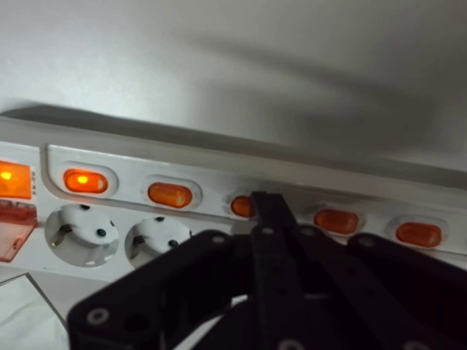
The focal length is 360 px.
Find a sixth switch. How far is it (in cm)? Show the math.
Location: (84, 181)
Edges: (63, 179), (108, 183)
Apparent size = √((108 - 63)² + (183 - 179)²) = 45 px
Real size ≈ 2.3 cm
Distance from the camera = focal length · real size / apparent size = 360 · 2.3 / 45 = 18.4 cm
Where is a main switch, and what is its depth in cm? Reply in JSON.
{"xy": [9, 178], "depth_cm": 18.0}
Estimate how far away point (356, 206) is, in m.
0.17
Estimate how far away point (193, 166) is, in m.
0.17
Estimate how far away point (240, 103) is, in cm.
19.5
